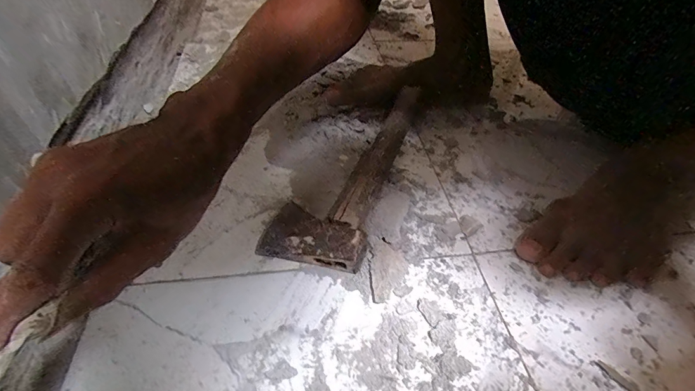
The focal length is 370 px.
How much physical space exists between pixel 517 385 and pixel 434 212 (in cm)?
17.5

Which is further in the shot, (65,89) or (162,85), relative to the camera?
(162,85)

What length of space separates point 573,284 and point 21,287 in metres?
0.394

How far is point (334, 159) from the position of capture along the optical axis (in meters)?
0.444

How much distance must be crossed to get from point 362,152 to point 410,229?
12.6cm

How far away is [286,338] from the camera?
0.289 metres

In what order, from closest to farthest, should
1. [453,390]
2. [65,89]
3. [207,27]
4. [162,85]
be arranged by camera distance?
[453,390]
[65,89]
[162,85]
[207,27]

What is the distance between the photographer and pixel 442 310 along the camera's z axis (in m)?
0.313

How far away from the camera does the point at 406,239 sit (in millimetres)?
364

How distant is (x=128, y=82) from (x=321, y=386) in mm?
411

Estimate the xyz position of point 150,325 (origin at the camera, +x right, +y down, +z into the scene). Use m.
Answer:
(-0.157, 0.103, 0.293)

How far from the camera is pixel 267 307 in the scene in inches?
12.08

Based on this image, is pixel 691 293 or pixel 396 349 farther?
pixel 691 293

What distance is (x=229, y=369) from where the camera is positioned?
0.890ft

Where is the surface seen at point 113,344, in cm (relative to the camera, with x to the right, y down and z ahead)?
(-17.8, 11.4, 28.0)

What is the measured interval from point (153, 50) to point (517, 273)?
21.67 inches

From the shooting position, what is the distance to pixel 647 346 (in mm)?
298

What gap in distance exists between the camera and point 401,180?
0.421m

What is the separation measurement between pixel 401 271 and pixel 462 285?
0.057 metres

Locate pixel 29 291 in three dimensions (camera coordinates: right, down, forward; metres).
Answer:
(-0.147, 0.044, 0.170)

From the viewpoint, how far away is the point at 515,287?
13.13 inches

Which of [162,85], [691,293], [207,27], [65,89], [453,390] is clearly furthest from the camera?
[207,27]

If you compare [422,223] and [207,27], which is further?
[207,27]
